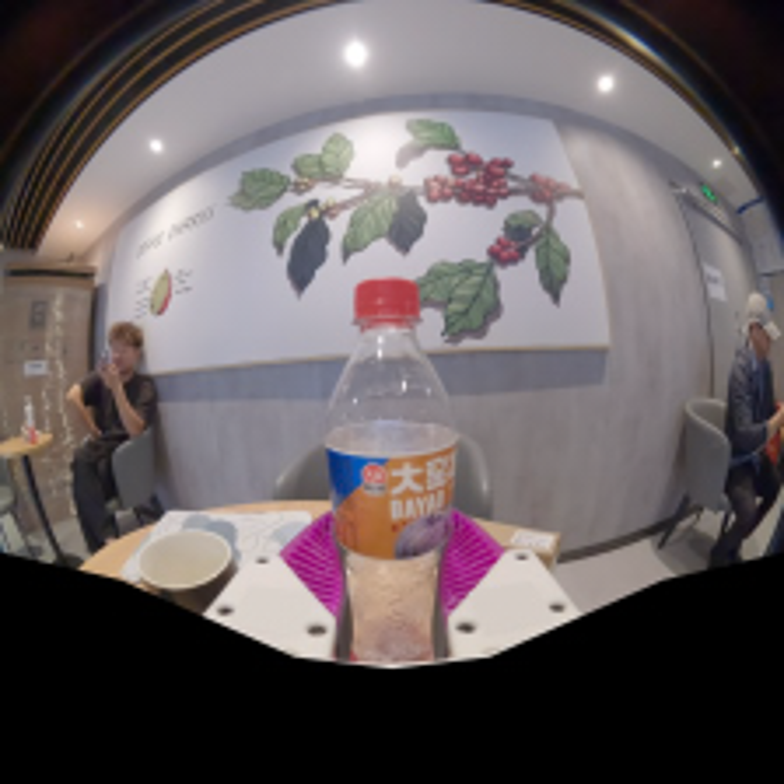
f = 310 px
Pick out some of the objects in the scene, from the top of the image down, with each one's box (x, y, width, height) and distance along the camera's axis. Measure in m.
botanical wall picture: [231, 119, 350, 221], 1.091 m
gray chair: [273, 434, 221, 84], 0.927 m
paper placemat: [122, 511, 190, 70], 0.340 m
beige bowl: [140, 532, 98, 80], 0.143 m
paper placemat: [511, 532, 45, 21], 0.208 m

